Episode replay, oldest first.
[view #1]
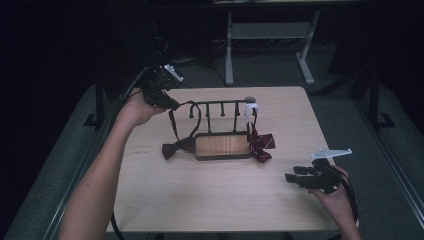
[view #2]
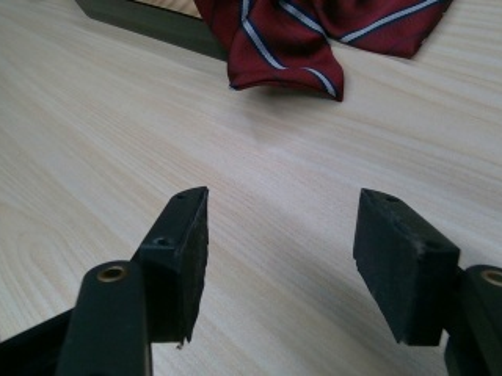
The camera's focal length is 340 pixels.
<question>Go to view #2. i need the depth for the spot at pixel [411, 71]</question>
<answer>The camera sees the spot at pixel [411, 71] at a depth of 17.6 cm.</answer>
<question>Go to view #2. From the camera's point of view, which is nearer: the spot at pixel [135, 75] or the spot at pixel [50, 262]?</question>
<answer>Of the spot at pixel [50, 262] and the spot at pixel [135, 75], the one nearer the lens is the spot at pixel [50, 262].</answer>
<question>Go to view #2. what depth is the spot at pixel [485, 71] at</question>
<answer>The distance between the lens and the spot at pixel [485, 71] is 16.4 cm.</answer>
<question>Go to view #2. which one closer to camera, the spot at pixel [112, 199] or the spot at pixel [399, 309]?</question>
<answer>Comparing the spot at pixel [112, 199] with the spot at pixel [399, 309], the nearer to the camera is the spot at pixel [399, 309].</answer>
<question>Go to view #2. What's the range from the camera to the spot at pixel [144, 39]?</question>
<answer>The depth of the spot at pixel [144, 39] is 25.7 cm.</answer>
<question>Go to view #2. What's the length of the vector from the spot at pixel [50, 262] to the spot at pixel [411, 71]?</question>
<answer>The estimated distance from the spot at pixel [411, 71] to the spot at pixel [50, 262] is 21.7 cm.</answer>
